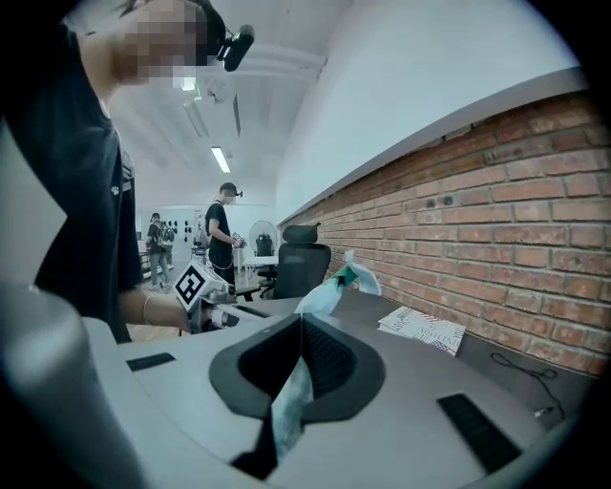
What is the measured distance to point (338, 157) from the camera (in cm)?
85.8

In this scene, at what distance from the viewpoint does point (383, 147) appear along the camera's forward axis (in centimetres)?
49.6

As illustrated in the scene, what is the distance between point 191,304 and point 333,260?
3.806ft

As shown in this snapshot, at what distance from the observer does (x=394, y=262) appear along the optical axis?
62.7cm

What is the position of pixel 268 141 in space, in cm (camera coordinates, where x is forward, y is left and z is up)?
(279.0, 77.7, 223.9)

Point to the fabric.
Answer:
(294, 395)

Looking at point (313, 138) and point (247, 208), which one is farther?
point (247, 208)

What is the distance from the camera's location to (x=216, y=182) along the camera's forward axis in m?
4.129

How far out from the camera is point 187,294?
0.187m

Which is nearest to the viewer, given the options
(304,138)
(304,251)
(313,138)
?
(304,251)

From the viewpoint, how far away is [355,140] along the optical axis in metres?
0.668

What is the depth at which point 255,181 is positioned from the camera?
14.453ft

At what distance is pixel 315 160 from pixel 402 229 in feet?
3.359

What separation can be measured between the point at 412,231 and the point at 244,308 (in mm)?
668

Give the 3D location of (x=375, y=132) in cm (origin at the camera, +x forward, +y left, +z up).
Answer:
(52.0, -32.7, 49.9)

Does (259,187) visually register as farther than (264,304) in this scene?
Yes

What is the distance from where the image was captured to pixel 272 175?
175.44 inches

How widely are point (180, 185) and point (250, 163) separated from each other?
262.2cm
